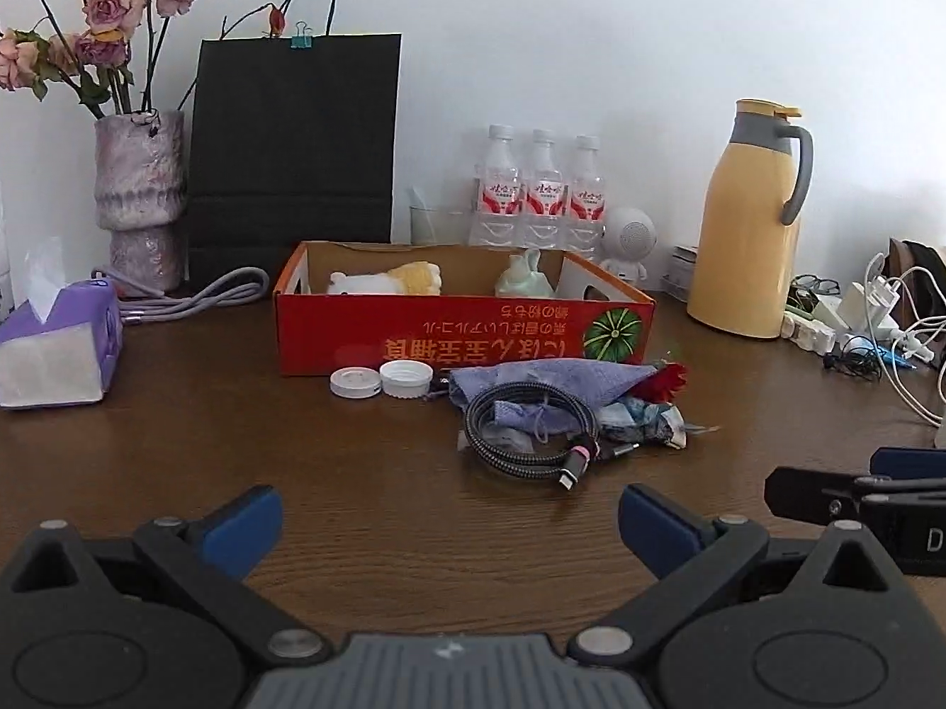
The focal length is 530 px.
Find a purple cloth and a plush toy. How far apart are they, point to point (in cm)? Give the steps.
Purple cloth: at (597, 384), depth ≈ 36.7 cm
Plush toy: at (419, 278), depth ≈ 52.6 cm
Offset across the image ≈ 16.7 cm
Depth offset = 52.6 - 36.7 = 15.9 cm
Distance = √(offset across the image² + depth offset²) = √(16.7² + 15.9²) = 23.1 cm
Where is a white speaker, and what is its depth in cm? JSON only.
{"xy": [628, 230], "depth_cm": 69.4}
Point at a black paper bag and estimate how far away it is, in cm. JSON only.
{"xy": [294, 131], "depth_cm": 55.2}
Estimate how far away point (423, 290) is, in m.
0.522
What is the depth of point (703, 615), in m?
0.063
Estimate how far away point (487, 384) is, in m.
0.378
